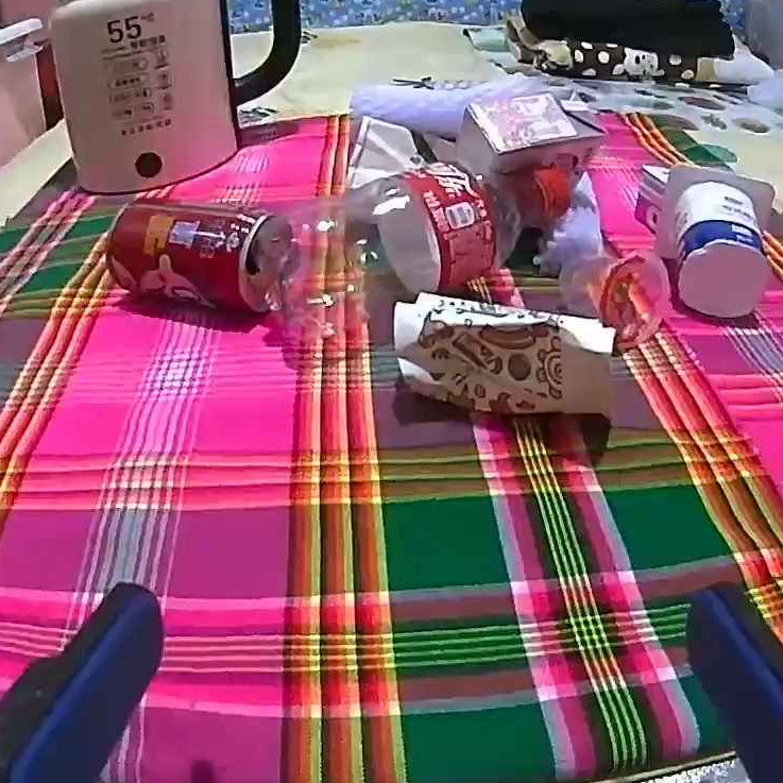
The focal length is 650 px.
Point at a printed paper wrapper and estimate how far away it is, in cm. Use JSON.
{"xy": [505, 368], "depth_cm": 22.5}
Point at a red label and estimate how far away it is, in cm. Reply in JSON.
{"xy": [459, 224], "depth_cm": 26.8}
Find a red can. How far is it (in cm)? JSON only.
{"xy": [186, 258], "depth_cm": 27.6}
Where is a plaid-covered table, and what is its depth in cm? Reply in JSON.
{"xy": [325, 522], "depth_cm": 20.4}
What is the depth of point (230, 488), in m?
0.214
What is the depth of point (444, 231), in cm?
26.6
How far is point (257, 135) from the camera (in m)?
0.515
